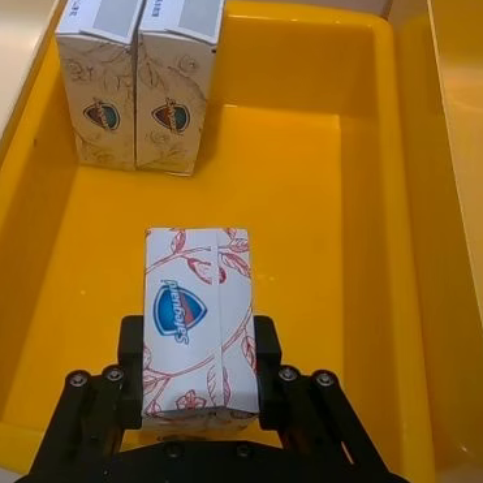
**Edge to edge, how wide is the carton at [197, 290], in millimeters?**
33 mm

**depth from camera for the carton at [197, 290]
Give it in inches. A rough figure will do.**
6 in

